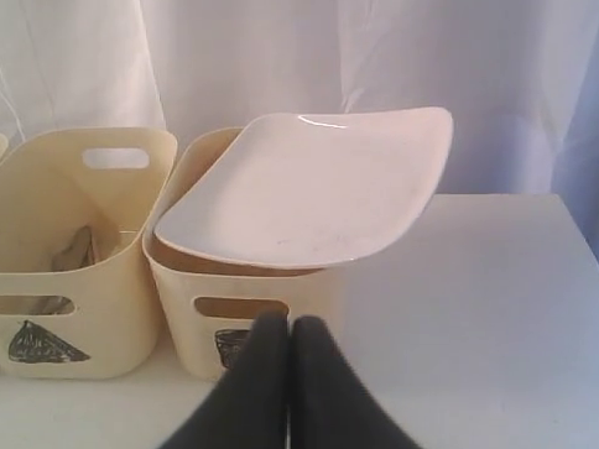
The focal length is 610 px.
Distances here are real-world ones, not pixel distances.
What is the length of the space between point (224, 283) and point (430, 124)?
0.843 feet

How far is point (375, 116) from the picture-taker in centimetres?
62.7

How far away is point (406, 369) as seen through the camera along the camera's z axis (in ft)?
1.820

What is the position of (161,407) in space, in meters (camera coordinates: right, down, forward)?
(-0.120, 0.159, 0.542)

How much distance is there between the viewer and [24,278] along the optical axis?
46.6cm

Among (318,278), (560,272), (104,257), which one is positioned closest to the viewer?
(318,278)

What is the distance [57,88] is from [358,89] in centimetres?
39.6

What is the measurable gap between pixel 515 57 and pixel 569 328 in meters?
0.343

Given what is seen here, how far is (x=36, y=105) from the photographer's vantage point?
0.813 metres

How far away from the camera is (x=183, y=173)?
61.5 cm

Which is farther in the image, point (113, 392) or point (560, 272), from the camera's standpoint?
point (560, 272)

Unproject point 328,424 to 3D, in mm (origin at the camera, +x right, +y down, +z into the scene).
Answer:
(4, 25, 77)

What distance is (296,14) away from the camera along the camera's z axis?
2.379 feet

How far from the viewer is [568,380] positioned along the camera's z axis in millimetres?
532

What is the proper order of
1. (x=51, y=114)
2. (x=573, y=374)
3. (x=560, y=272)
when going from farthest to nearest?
(x=51, y=114) → (x=560, y=272) → (x=573, y=374)

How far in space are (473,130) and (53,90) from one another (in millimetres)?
557

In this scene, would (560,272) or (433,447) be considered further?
(560,272)

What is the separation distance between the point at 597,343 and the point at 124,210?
0.511 metres

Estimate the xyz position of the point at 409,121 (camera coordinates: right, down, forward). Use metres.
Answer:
(0.108, -0.101, 0.599)

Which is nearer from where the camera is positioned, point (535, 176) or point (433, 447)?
point (433, 447)

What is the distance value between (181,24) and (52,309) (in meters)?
0.398

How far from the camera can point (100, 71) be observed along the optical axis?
78.0cm

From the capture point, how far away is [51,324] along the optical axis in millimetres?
499
